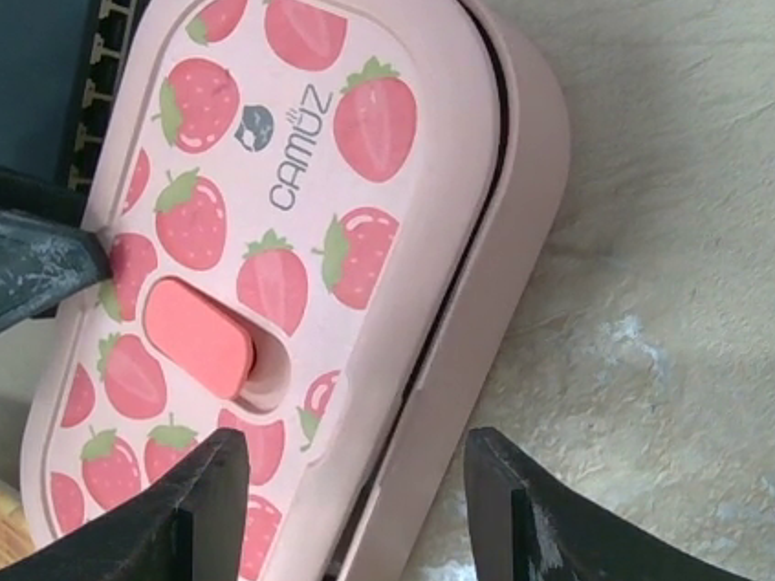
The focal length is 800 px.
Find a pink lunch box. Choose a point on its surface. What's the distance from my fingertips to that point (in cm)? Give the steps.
Where the fingertips would meet: at (356, 467), depth ~ 14.8 cm
Pink lunch box: at (332, 176), depth ~ 17.2 cm
Forward = object depth - fingertip depth = 17.2 - 14.8 = 2.4 cm
Right of the fingertips ~ -0.5 cm
Down from the fingertips ~ -5.8 cm
Straight-line distance = sqrt(forward**2 + right**2 + down**2) = sqrt(2.4**2 + (-0.5)**2 + (-5.8)**2) = 6.3 cm
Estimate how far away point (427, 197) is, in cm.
16.2
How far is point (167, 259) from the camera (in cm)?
19.6
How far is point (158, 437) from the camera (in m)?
0.200
